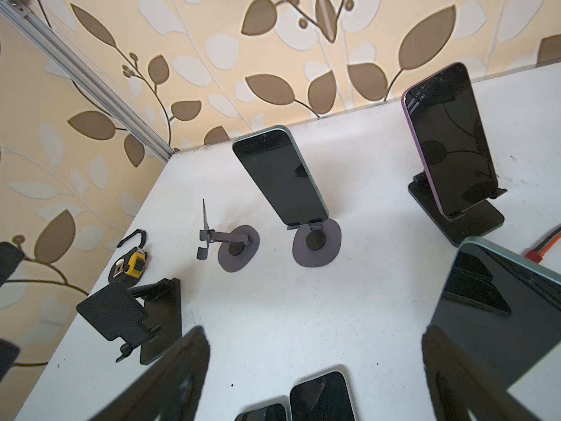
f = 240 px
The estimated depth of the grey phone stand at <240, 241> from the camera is 43 centimeters.
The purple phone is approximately 7 centimeters in width.
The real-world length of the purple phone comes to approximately 15 centimeters.
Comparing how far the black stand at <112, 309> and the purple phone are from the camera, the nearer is the purple phone.
